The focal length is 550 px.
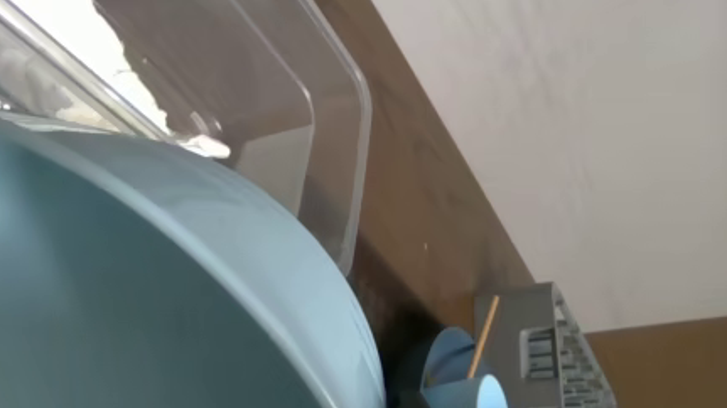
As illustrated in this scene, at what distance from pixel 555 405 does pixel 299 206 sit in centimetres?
44.8

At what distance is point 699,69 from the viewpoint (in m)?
0.621

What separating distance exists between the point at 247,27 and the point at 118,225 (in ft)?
0.685

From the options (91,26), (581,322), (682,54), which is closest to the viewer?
(91,26)

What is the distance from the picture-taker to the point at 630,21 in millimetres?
581

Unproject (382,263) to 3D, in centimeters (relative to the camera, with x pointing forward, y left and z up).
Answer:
(49.6, -1.7, -5.4)

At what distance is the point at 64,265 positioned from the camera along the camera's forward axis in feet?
0.335

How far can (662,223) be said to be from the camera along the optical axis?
846mm

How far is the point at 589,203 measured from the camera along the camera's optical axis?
822 mm

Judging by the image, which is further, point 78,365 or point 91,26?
point 91,26

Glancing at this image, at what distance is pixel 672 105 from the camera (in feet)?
2.175

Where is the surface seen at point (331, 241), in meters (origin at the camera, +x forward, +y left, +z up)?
(0.266, 0.015, -0.019)

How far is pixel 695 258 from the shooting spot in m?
0.918

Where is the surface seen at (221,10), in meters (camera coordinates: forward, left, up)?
(0.281, 0.071, 0.097)

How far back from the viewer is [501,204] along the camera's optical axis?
842 millimetres

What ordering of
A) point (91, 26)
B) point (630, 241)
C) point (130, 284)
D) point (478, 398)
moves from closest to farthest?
point (130, 284) < point (91, 26) < point (478, 398) < point (630, 241)

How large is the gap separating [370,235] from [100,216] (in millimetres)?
393

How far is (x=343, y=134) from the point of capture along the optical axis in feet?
0.993

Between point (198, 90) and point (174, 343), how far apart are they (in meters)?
0.242

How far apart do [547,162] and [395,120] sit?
0.906 feet

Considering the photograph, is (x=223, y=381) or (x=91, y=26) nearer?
(x=223, y=381)

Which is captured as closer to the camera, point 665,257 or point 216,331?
point 216,331

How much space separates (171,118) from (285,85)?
0.066 meters
